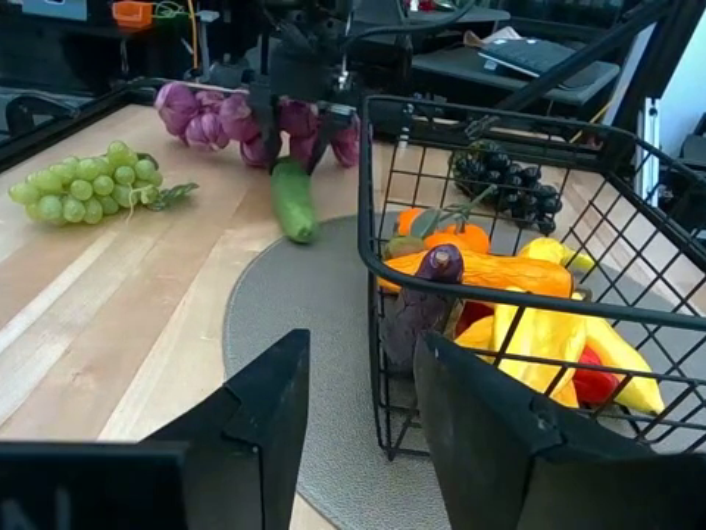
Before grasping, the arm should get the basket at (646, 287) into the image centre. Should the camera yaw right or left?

right

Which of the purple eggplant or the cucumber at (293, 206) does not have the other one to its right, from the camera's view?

the purple eggplant

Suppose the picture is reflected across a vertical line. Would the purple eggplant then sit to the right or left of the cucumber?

left

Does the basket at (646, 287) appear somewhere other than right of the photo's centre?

no

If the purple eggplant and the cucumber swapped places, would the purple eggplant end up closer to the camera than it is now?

no

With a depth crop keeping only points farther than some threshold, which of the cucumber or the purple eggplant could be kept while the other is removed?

the cucumber

